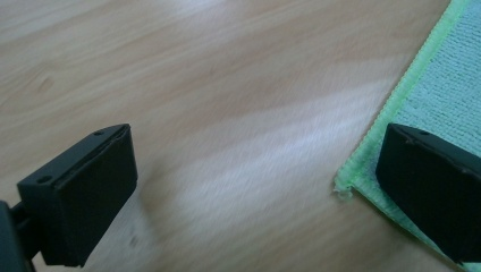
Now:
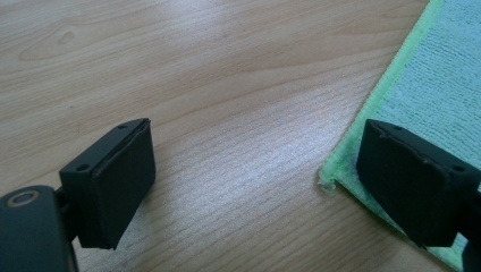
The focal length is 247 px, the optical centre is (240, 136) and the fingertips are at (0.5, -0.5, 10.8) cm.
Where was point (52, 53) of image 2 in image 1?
[32, 104]
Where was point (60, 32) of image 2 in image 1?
[40, 78]
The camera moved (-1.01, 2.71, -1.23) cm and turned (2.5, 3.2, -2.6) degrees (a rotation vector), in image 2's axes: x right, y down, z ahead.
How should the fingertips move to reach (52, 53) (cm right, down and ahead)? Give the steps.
Same point in image 1: (32, 104)
Lens distortion: small
With the camera's turn undone = (32, 104) rotated by (-2.5, -3.2, 2.6) degrees = (10, 103)
Shift in y = 103 - 53 = 50 px
Pixels from centre = 103 - 136 = -33 px
Depth = (focal length · move down - pixels from centre · move ahead) / shift = (247 · 2.71 - (-33) · (-1.23)) / 50 = (669.37 - 40.59) / 50 = 628.78 / 50 = 12.6 cm
Right of the camera = (x - centre x) · depth / focal length = (52 - 240) · 12.6 / 247 = -9.6 cm
Down from the camera = (y - centre y) · depth / focal length = (53 - 136) · 12.6 / 247 = -4.2 cm
From the fingertips = (right, down, depth) - fingertips = (-9.6, -4.2, 12.6) - (0.5, -0.5, 10.8) = (-10.1, -3.7, 1.8) cm
Between the fingers? no
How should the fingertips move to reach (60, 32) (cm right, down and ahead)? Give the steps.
Same point in image 1: (40, 78)
Lens distortion: small
With the camera's turn undone = (40, 78) rotated by (-2.5, -3.2, 2.6) degrees = (21, 77)
Shift in y = 77 - 32 = 45 px
Pixels from centre = 77 - 136 = -59 px
Depth = (focal length · move down - pixels from centre · move ahead) / shift = (247 · 2.71 - (-59) · (-1.23)) / 45 = (669.37 - 72.57) / 45 = 596.8 / 45 = 13.3 cm
Right of the camera = (x - centre x) · depth / focal length = (60 - 240) · 13.3 / 247 = -9.7 cm
Down from the camera = (y - centre y) · depth / focal length = (32 - 136) · 13.3 / 247 = -5.6 cm
From the fingertips = (right, down, depth) - fingertips = (-9.7, -5.6, 13.3) - (0.5, -0.5, 10.8) = (-10.2, -5.1, 2.5) cm
Between the fingers? no
